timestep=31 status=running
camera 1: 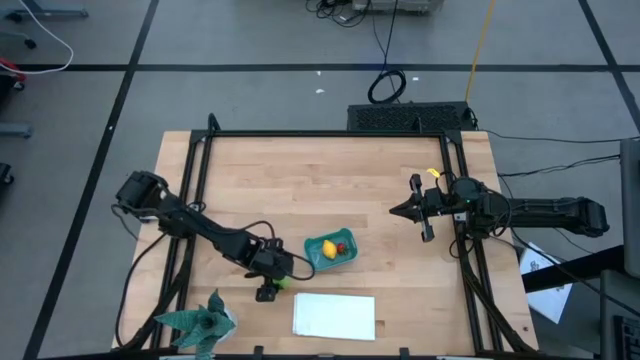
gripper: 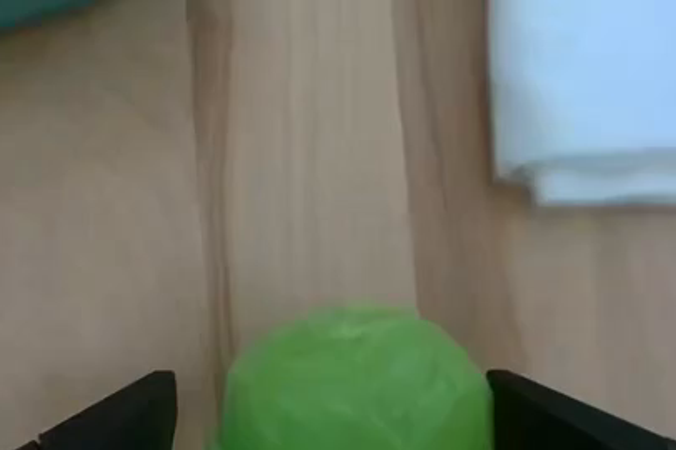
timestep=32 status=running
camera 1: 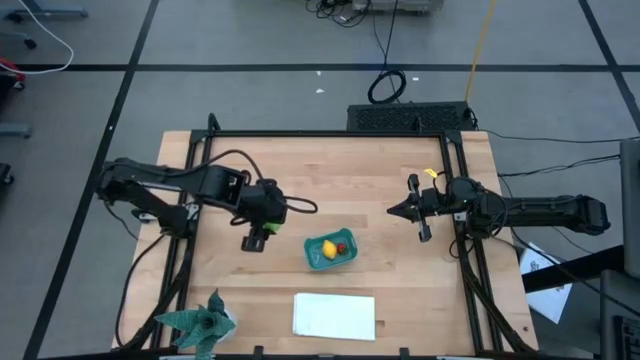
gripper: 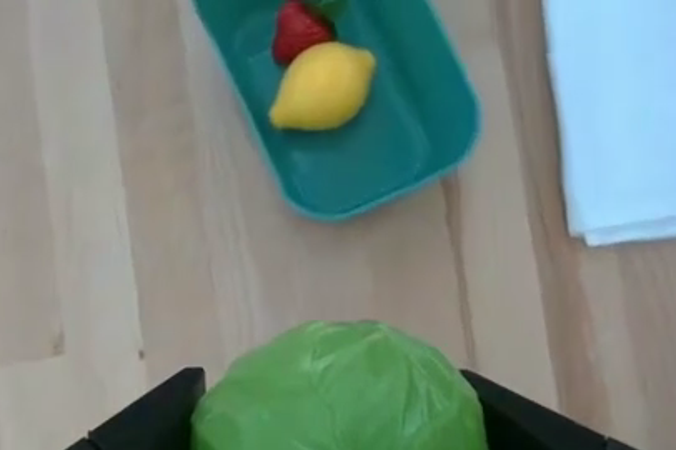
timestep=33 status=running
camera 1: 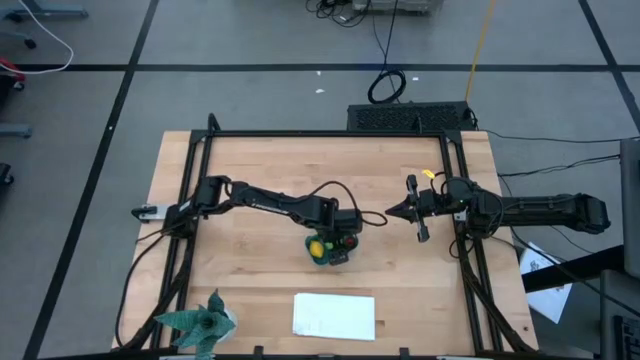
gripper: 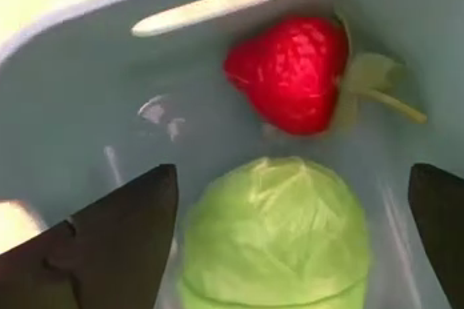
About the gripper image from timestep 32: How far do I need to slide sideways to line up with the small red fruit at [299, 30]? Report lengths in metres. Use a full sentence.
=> Laterally, the small red fruit at [299, 30] lies away from the gripper tips by 0.004 m to the left.
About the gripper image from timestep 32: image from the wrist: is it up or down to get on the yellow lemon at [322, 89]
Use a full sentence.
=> To be aimed dead at the yellow lemon at [322, 89], I should move in my camera view up.
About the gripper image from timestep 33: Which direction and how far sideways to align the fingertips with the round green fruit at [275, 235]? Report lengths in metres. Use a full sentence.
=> The left/right displacement of the round green fruit at [275, 235] relative to the tool tip is 0.006 m to the left.
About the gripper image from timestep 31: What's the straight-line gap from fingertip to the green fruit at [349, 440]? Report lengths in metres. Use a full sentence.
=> The distance from the fingertips to the green fruit at [349, 440] is 0.021 m.
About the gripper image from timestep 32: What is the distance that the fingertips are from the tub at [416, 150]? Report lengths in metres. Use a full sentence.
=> Measured from the fingertips, the tub at [416, 150] is 0.237 m away.
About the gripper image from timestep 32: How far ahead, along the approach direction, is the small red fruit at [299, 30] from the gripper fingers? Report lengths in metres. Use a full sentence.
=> Along where the gripper points, the separation between its tips and the small red fruit at [299, 30] is 0.226 m.
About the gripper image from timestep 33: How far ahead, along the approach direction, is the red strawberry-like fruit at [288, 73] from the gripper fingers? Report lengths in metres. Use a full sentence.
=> Only counting the approach direction, the red strawberry-like fruit at [288, 73] is forward of the fingertip plane by 0.009 m.
